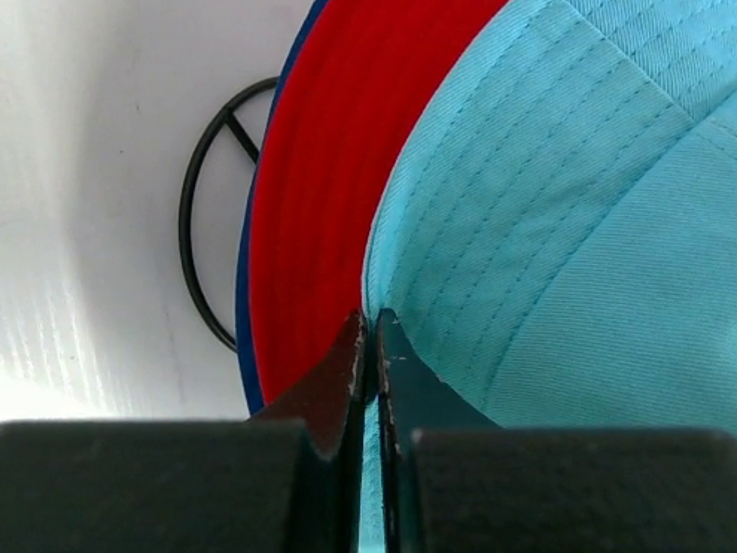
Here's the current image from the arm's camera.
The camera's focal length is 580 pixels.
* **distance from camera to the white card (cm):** Can't see any white card.
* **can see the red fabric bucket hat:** Yes.
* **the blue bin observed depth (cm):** No blue bin in this image.
